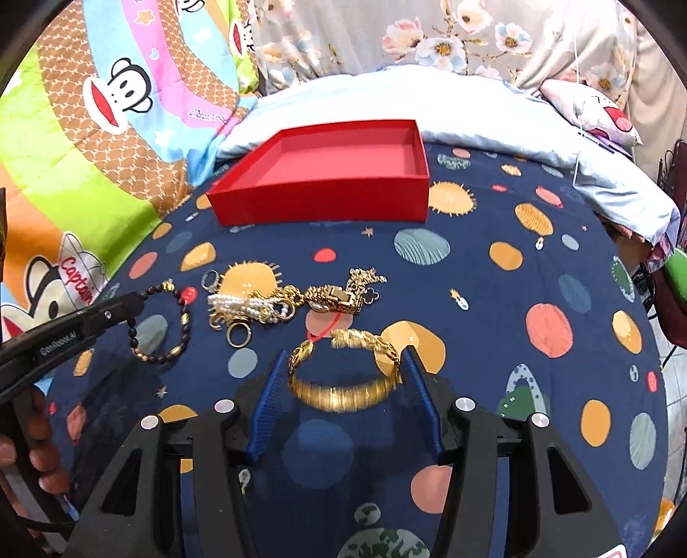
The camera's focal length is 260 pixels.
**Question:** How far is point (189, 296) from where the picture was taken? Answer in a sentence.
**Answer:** Judging by eye, point (189, 296) is 22.5 centimeters from the camera.

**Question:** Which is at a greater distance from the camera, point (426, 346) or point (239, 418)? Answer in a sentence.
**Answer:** When point (426, 346) and point (239, 418) are compared by camera distance, the farther is point (426, 346).

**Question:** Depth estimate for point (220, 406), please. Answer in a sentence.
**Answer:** Relative to the camera, point (220, 406) sits at a depth of 7.2 centimeters.

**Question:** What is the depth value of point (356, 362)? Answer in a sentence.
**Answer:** Along the camera's viewing axis, point (356, 362) is 16.8 centimeters out.

